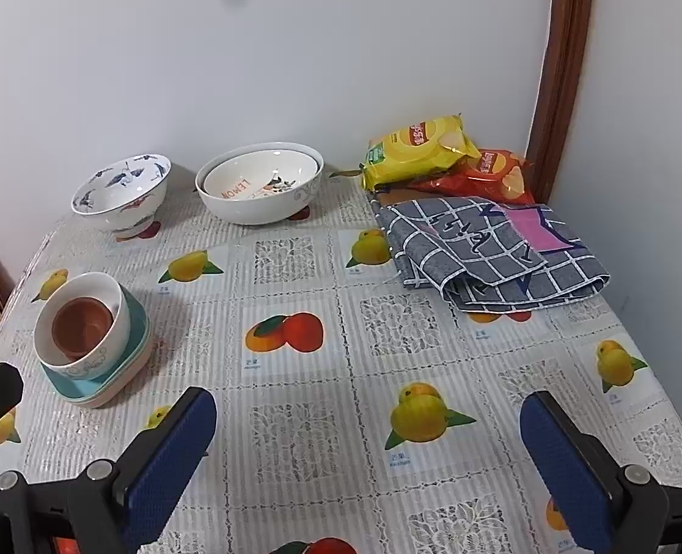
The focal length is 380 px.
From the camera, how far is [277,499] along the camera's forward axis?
26.7 centimetres

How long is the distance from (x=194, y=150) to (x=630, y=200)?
74.6 centimetres

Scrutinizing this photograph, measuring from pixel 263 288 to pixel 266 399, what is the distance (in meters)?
0.150

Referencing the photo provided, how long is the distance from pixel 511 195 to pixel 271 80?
423mm

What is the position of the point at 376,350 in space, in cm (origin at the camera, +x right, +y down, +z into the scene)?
(3.6, 7.6, 38.1)

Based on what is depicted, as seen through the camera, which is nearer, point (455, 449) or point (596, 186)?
point (455, 449)

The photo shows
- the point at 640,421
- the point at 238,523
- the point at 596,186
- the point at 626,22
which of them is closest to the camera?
the point at 238,523

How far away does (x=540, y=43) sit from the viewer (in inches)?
21.07

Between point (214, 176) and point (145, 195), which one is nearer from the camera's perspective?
point (145, 195)

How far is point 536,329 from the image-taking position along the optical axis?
0.389 m

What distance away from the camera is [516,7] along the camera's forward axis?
1.605 ft

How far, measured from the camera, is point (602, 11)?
0.402 metres

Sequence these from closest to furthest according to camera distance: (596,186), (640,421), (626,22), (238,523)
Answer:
(238,523)
(640,421)
(626,22)
(596,186)

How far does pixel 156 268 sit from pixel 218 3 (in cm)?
41.4

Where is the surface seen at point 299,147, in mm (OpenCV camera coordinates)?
(-70, -214, 595)

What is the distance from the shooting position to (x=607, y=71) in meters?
0.446

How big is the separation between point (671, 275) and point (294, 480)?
570 millimetres

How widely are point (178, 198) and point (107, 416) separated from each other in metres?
0.416

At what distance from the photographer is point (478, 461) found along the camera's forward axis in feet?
0.935

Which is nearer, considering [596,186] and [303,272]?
[303,272]

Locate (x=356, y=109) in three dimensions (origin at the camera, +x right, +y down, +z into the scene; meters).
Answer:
(0.023, -0.289, 0.607)

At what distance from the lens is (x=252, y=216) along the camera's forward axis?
19.64 inches

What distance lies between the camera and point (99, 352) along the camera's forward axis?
29.8 centimetres
